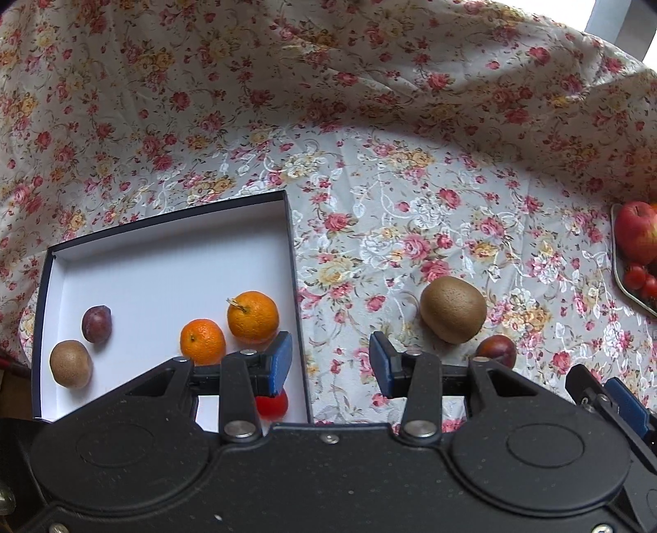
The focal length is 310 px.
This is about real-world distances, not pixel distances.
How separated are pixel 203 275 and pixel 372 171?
0.666ft

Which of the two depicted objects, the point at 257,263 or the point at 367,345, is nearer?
the point at 367,345

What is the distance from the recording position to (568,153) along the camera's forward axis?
27.5 centimetres

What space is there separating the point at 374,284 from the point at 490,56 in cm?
28.1

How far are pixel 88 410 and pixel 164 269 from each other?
0.825 ft

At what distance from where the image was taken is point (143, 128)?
12.42 inches

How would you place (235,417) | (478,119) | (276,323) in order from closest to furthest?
(235,417)
(276,323)
(478,119)

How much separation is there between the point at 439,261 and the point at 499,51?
0.25 meters

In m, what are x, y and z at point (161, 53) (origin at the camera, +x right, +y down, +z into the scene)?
(-0.206, -0.258, 0.259)

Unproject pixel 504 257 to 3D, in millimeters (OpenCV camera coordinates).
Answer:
(170, -10, 268)

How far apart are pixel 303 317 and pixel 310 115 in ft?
0.84

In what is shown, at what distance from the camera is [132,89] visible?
27.6cm

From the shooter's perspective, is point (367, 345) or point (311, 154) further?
point (311, 154)

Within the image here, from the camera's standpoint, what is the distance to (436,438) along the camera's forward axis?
0.06 meters

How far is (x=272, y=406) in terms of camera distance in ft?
0.67

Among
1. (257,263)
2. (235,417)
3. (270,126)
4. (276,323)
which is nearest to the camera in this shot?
(235,417)

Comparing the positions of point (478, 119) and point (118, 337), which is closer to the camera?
point (118, 337)

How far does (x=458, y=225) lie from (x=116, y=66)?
44.6 centimetres

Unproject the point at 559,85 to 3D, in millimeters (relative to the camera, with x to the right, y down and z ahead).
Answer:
(253, -203, 223)

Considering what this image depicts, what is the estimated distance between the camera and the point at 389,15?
246 mm

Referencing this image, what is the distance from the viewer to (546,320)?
0.782 ft

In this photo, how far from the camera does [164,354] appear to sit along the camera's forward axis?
0.796 feet

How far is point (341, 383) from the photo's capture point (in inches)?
9.08
